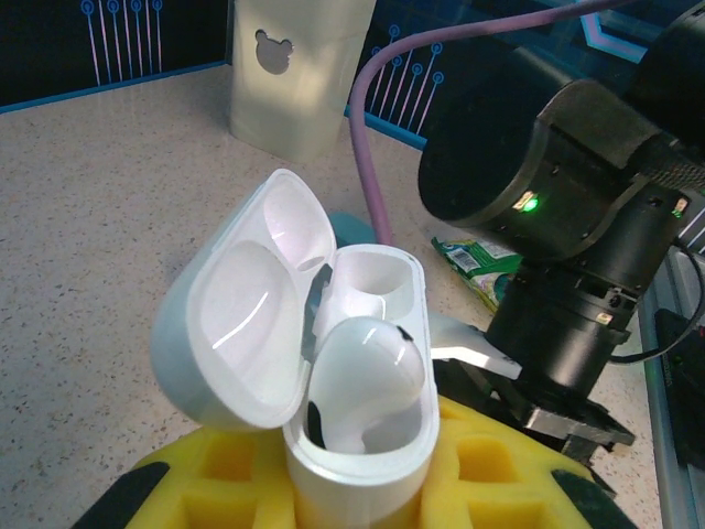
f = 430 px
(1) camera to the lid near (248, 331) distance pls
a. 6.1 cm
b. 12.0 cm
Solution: a
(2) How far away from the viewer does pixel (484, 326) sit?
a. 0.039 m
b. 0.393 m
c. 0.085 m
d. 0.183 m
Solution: b
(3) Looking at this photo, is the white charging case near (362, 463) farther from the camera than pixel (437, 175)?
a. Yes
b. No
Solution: b
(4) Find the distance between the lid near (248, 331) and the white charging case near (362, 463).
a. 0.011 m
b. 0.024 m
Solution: b
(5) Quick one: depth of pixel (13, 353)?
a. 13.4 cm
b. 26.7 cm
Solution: b
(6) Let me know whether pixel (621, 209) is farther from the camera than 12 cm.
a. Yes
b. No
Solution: a
